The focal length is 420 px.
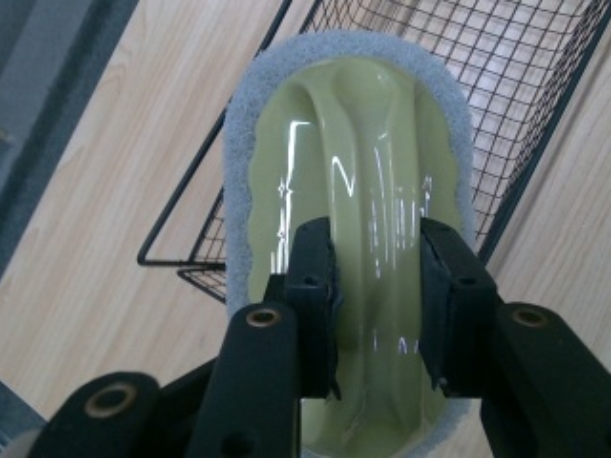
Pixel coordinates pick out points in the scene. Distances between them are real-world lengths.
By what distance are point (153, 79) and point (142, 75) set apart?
0.042 feet

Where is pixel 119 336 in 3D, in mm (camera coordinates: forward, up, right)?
(347, -88, -152)

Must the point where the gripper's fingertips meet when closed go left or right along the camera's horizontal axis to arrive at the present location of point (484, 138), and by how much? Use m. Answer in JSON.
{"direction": "right", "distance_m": 0.103}

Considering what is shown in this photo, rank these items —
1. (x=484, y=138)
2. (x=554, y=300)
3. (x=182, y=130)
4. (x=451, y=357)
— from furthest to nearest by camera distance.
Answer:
(x=182, y=130) → (x=484, y=138) → (x=554, y=300) → (x=451, y=357)

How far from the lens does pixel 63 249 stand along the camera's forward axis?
1.230ft

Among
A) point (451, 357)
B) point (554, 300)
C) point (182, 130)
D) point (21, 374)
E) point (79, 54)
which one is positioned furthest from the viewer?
point (79, 54)

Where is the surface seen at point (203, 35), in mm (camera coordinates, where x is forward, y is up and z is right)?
(353, 163, -85)

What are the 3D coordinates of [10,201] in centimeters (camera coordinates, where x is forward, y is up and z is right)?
(119.2, 7.7, -81.5)

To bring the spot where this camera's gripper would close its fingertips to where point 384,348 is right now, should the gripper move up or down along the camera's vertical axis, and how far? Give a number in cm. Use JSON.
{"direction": "down", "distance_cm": 1.9}

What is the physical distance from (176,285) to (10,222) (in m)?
1.107

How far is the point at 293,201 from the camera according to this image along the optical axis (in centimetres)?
10.6

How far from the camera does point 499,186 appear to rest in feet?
0.869

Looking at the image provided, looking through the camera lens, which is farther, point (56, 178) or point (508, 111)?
point (56, 178)

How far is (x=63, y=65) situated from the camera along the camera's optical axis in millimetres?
1191

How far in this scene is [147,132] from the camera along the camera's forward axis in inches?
14.14

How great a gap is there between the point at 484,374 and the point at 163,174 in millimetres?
320

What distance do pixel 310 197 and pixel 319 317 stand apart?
3.6 cm

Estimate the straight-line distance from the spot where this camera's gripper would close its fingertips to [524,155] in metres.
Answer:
0.198

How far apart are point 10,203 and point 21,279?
98.8cm

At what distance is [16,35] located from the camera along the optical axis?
126.4 cm

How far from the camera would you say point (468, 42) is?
281 millimetres

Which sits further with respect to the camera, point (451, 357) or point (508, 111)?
point (508, 111)

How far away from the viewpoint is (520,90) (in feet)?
0.875

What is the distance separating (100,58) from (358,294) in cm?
129.4

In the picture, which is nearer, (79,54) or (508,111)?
(508,111)

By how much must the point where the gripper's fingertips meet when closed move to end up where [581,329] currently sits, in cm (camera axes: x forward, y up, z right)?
(13.0, -5.4, 15.3)

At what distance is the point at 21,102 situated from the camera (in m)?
1.223
